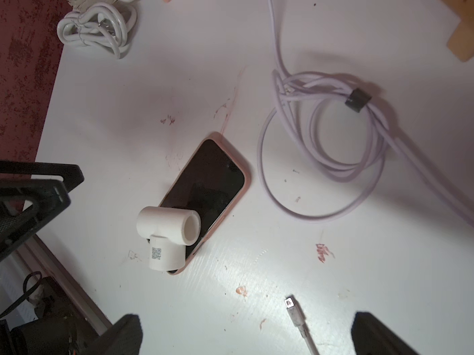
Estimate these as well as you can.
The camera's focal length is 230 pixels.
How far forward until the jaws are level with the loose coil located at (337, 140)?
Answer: 140 mm
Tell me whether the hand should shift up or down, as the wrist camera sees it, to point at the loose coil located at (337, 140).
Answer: up
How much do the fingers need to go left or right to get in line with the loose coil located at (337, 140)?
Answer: right 82 mm
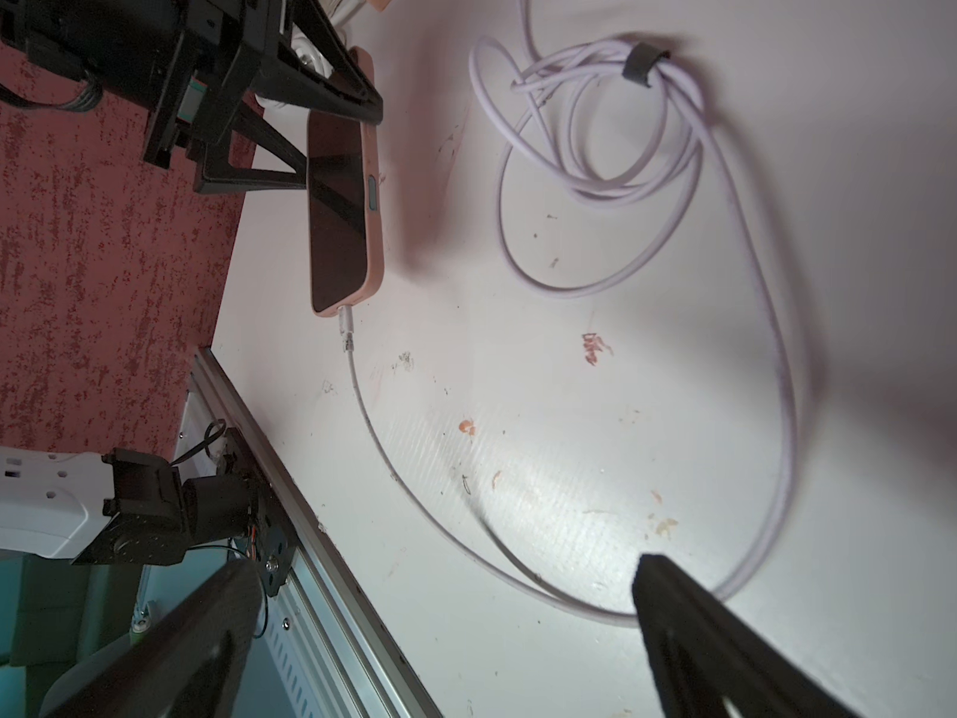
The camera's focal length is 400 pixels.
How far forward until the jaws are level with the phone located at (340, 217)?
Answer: 191 mm
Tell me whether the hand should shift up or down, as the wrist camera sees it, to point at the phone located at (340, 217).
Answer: up
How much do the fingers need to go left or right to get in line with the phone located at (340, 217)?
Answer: left 63 mm
